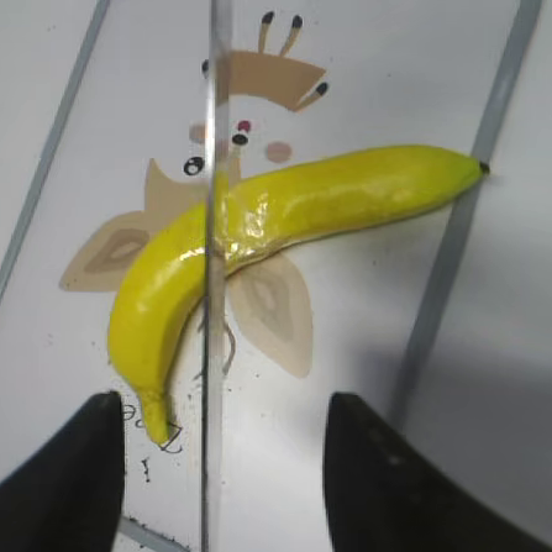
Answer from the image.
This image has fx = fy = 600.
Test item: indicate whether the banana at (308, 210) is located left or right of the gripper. Right.
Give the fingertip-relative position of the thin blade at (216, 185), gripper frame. Left by 1 mm, up by 14 mm and forward by 180 mm.
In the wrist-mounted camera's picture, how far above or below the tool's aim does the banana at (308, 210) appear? Up by 13 mm.
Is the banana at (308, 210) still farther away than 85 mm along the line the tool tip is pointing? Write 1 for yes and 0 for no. 1
